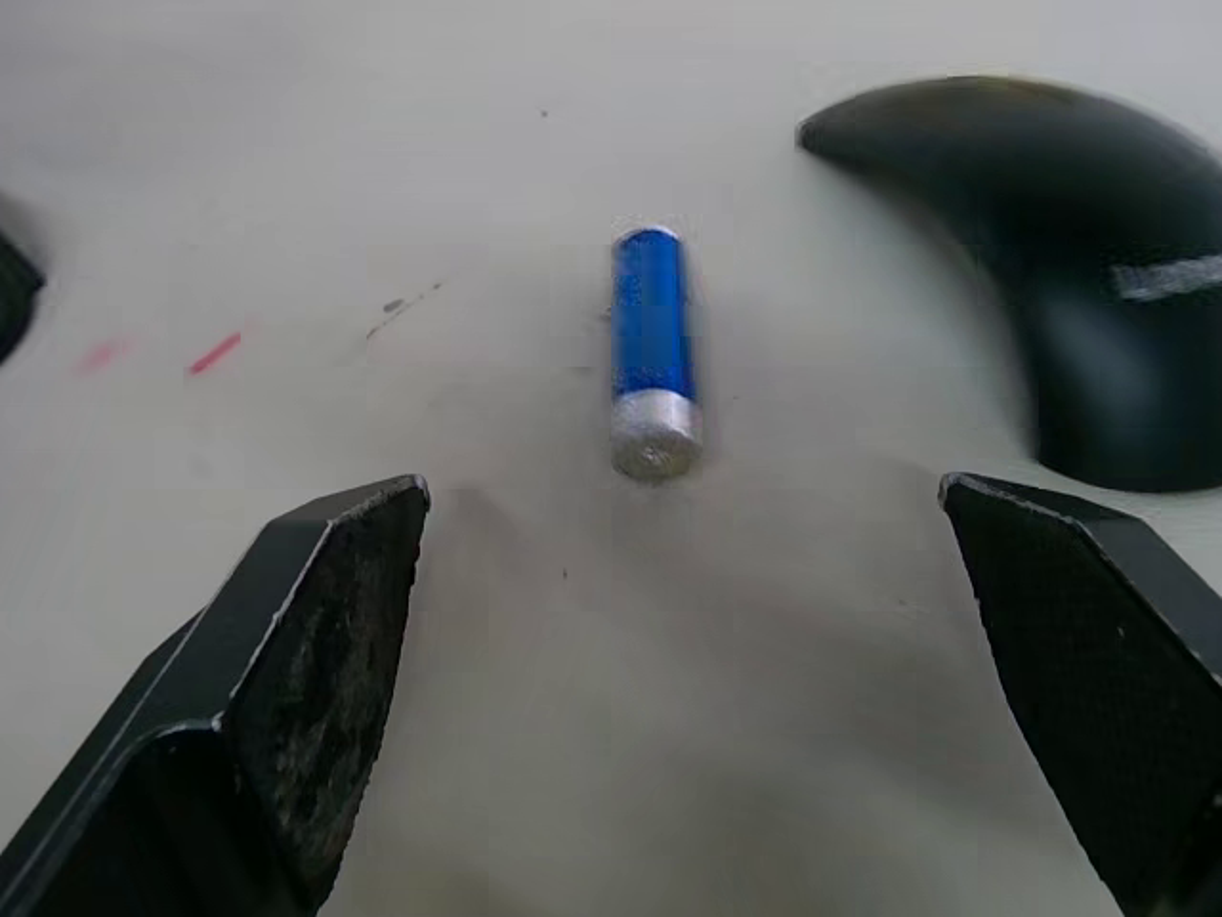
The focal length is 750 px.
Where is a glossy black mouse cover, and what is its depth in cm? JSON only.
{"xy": [1114, 287], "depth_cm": 11.4}
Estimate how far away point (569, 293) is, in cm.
13.4
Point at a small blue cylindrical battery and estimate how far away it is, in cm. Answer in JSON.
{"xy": [655, 411], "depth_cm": 11.3}
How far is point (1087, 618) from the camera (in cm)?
7.0
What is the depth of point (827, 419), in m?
0.116
